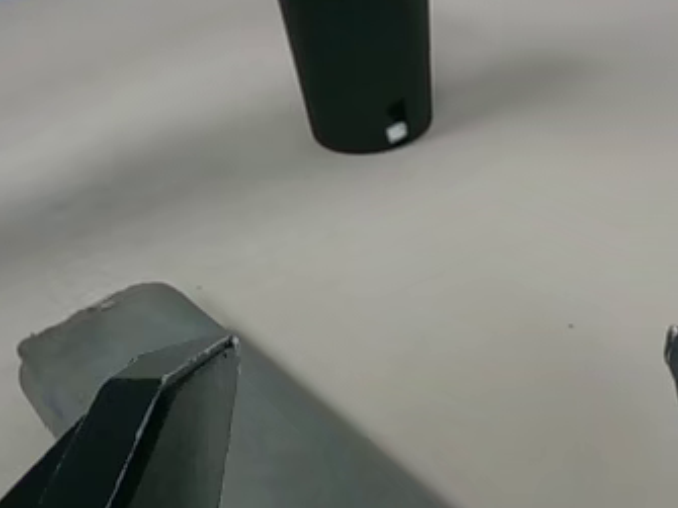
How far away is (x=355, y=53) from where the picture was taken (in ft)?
1.009

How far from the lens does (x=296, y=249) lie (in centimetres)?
29.0

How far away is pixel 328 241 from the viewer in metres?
0.291

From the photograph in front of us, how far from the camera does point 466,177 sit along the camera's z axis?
315 millimetres

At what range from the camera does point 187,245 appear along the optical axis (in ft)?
0.992

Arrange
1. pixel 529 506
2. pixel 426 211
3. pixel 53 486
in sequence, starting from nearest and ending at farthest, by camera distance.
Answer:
pixel 53 486, pixel 529 506, pixel 426 211

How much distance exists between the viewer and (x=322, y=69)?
317 millimetres

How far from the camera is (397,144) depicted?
337 millimetres

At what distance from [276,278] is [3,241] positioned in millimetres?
126

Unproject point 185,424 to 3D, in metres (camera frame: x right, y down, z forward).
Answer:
(-0.015, 0.017, 0.079)

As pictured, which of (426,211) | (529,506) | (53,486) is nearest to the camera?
(53,486)

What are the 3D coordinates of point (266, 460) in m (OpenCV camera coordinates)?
(-0.016, 0.046, 0.175)

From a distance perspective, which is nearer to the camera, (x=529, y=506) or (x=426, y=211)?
(x=529, y=506)

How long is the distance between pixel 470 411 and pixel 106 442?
0.508 ft

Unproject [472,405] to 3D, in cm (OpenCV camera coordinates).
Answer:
(3.6, 4.1, 21.4)

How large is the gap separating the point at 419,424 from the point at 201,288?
102 millimetres

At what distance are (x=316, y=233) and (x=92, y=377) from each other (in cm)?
11.1

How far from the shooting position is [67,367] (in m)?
0.212

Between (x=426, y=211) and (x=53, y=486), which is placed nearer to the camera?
(x=53, y=486)

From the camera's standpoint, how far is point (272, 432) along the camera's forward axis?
18.2 cm

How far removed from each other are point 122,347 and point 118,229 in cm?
11.2
